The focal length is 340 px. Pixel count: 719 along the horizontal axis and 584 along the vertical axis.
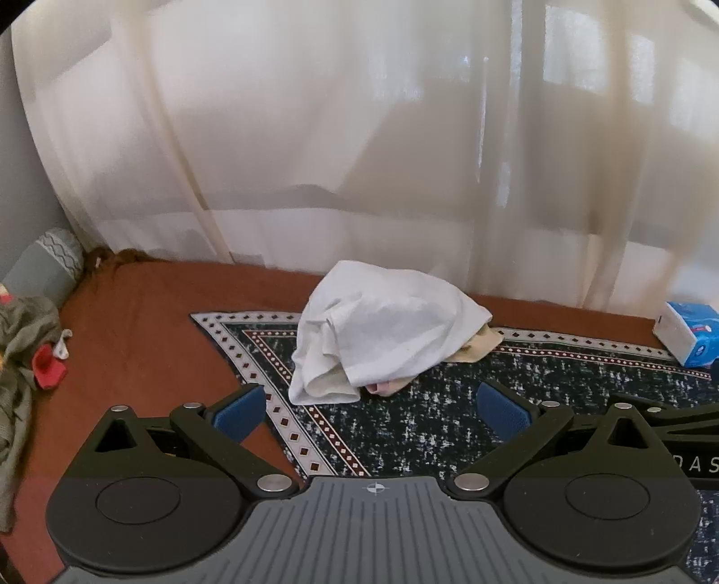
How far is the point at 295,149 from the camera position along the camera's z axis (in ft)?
1.301

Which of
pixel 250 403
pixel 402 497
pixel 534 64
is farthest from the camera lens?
pixel 534 64

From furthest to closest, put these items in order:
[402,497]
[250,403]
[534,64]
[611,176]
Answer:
[611,176] → [534,64] → [250,403] → [402,497]

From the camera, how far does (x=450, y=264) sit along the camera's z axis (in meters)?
0.462

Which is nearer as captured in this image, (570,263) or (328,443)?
(328,443)

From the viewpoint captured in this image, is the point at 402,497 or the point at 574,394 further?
the point at 574,394

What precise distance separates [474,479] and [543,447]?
0.90 inches

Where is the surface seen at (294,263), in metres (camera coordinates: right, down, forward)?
(-0.124, -0.070, 0.549)

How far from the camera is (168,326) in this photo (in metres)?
0.456

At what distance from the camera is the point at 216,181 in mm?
463

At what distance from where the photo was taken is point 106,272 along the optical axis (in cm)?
62.5

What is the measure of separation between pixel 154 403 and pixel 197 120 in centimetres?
39.5

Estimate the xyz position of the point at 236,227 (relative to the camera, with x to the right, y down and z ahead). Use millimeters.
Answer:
(-222, -131, 525)

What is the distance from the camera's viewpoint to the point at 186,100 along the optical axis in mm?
357

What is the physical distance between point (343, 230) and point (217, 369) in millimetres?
258

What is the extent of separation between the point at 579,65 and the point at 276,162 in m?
0.395

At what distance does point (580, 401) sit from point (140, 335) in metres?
0.623

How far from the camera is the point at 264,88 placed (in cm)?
33.6

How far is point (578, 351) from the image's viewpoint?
14.46 inches

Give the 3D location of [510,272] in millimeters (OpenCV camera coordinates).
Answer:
(197, -47, 438)

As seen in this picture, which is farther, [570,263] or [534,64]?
[570,263]

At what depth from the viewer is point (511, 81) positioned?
0.263 metres

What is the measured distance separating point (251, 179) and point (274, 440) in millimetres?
356
